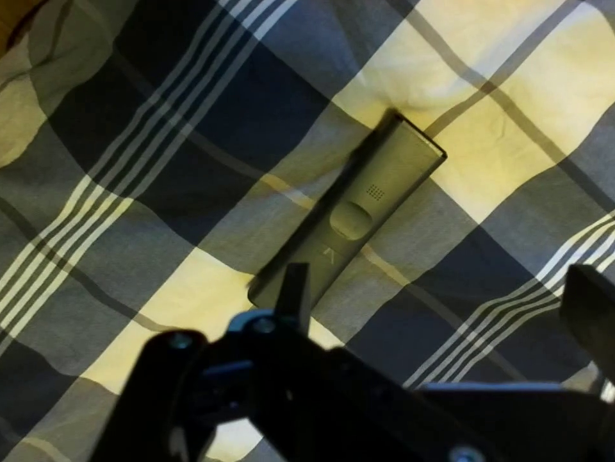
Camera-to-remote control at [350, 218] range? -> Approximately 34cm.
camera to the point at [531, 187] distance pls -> Approximately 33cm.
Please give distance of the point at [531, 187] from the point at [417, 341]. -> Approximately 15cm.
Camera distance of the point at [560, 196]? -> Approximately 33cm.
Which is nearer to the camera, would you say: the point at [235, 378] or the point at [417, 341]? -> The point at [235, 378].
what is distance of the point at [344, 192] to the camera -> Approximately 34cm.
